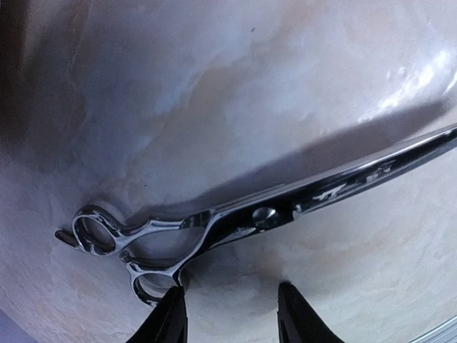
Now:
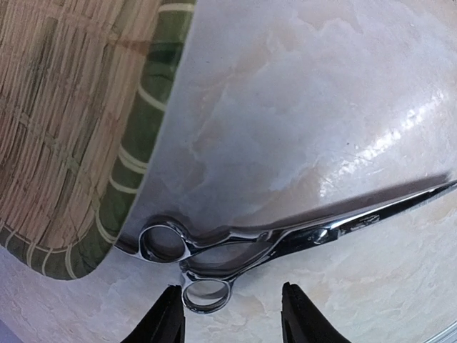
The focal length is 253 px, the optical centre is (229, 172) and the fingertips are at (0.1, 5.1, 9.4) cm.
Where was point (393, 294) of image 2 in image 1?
[382, 268]
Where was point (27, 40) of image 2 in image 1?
out of view
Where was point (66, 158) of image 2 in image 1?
out of view
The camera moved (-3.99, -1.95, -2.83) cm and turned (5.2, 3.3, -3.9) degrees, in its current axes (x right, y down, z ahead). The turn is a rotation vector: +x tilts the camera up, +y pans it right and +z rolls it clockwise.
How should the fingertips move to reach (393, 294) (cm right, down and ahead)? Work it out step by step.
Match in image 1: (382, 268)
Lens distortion: too large to triangulate
Estimated depth ≈ 11.1 cm
Right of the camera ≈ 9.4 cm
Down from the camera ≈ 7.0 cm
From the fingertips = (right, down, depth) - fingertips = (9.4, 7.0, 11.1) - (0.1, 5.1, 9.4) = (9.3, 1.9, 1.7) cm
Would the fingertips close on that exact spot? no
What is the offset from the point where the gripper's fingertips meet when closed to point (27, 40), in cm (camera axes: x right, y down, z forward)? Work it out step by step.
Match in image 1: out of view, so can't triangulate
Estimated depth ≈ 8.1 cm
Right of the camera ≈ -9.6 cm
Down from the camera ≈ -6.2 cm
From the fingertips = (right, down, depth) - fingertips = (-9.6, -6.2, 8.1) - (0.1, 5.1, 9.4) = (-9.7, -11.3, -1.3) cm
Would the fingertips close on that exact spot? no
